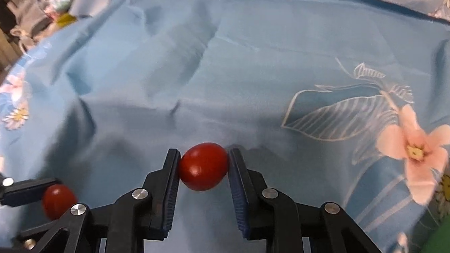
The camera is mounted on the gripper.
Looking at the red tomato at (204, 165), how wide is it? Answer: Around 0.030 m
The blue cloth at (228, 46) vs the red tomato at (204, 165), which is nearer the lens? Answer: The red tomato
